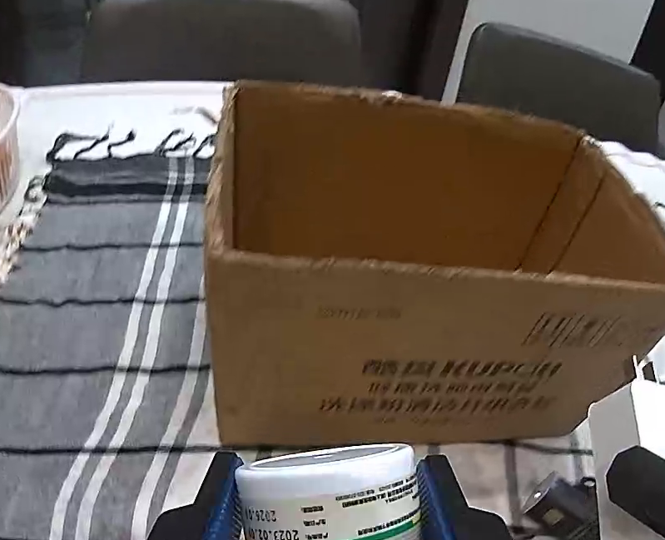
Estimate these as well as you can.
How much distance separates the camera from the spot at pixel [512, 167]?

about 32.3 centimetres

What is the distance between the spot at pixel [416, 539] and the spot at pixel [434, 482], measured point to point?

about 1.3 centimetres

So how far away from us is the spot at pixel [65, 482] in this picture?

about 24.6 centimetres

